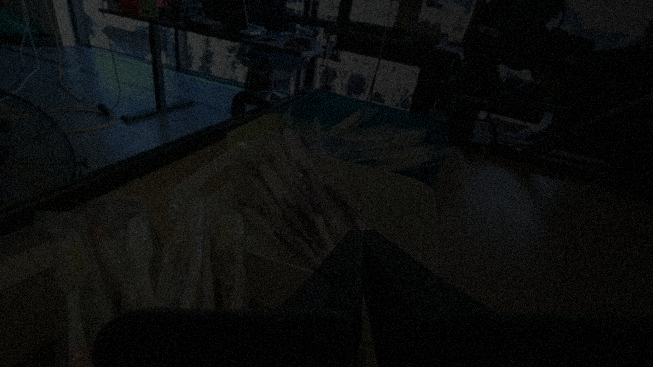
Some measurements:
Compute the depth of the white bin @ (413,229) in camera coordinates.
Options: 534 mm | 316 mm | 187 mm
316 mm
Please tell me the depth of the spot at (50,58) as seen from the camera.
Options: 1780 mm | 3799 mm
3799 mm
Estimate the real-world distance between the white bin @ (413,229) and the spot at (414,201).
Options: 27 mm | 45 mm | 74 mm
27 mm
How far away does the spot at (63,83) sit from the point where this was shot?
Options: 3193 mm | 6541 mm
3193 mm
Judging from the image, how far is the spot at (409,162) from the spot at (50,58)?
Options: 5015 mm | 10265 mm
5015 mm
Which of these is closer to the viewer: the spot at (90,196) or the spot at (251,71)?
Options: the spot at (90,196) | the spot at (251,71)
the spot at (90,196)
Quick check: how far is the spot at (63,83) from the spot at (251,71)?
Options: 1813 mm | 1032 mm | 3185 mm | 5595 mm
1813 mm
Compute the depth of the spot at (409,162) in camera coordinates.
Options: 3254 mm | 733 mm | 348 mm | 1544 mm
348 mm
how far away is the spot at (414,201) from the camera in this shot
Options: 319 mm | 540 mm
319 mm
